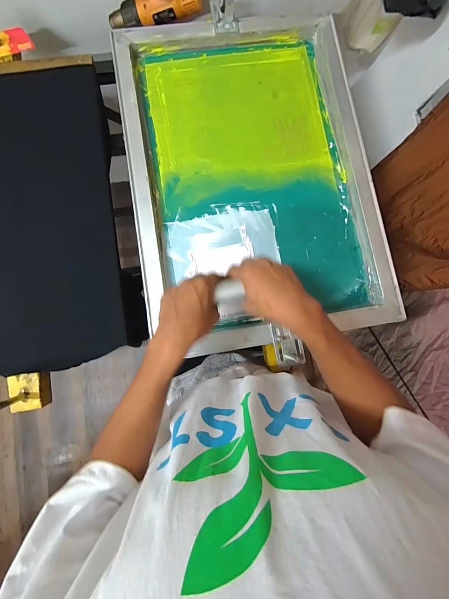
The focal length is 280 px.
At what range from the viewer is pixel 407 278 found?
0.711 m

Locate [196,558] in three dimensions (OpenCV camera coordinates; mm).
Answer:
(-17, 158, 177)

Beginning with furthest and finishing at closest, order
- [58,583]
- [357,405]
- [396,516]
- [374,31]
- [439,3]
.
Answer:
1. [374,31]
2. [439,3]
3. [357,405]
4. [58,583]
5. [396,516]

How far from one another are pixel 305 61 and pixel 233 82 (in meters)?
0.165

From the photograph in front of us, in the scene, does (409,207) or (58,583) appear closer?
(58,583)

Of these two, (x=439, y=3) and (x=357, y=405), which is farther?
(x=439, y=3)

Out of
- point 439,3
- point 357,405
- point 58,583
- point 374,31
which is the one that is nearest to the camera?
point 58,583

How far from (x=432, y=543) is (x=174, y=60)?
2.585 feet

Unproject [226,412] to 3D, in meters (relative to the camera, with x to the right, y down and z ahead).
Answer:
(0.001, 0.133, 0.336)

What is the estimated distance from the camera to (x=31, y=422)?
1.234 metres

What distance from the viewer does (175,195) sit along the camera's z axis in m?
0.536

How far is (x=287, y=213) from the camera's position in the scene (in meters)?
0.556

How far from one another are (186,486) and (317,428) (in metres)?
0.135

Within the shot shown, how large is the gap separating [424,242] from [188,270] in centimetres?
56.3

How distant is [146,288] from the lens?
0.494m

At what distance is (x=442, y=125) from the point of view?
1.960 feet

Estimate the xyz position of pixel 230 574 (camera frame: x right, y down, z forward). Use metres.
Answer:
(0.003, 0.158, 0.167)

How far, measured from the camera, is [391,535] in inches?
7.11

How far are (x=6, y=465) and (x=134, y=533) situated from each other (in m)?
1.493

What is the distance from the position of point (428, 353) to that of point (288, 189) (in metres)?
0.484

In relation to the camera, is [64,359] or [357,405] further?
[64,359]

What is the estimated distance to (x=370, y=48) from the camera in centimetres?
72.7

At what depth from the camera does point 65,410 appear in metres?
1.280
